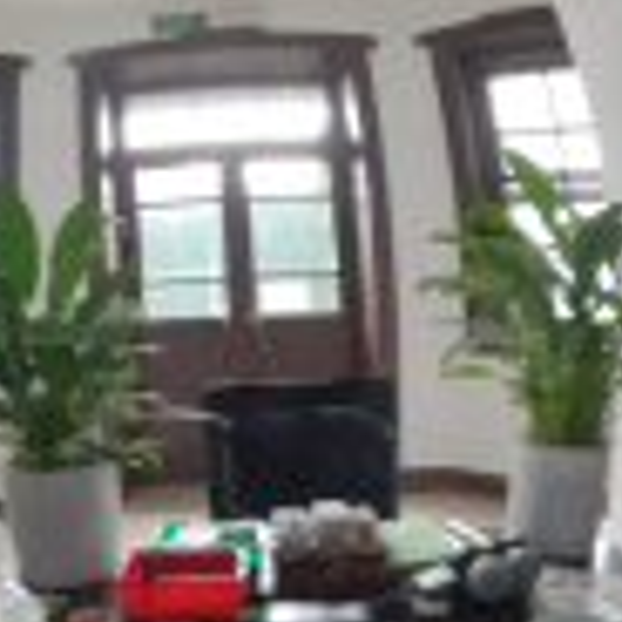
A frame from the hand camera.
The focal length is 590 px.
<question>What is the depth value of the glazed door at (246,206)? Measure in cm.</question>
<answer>It's roughly 398.4 centimeters from the lens.</answer>
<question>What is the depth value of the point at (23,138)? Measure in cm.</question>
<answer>It's roughly 348.5 centimeters from the lens.</answer>
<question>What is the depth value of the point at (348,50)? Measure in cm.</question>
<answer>It's roughly 367.4 centimeters from the lens.</answer>
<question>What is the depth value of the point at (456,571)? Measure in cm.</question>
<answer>It's roughly 62.5 centimeters from the lens.</answer>
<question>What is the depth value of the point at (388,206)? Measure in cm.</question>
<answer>It's roughly 368.0 centimeters from the lens.</answer>
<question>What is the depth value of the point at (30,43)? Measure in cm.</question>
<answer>It's roughly 348.0 centimeters from the lens.</answer>
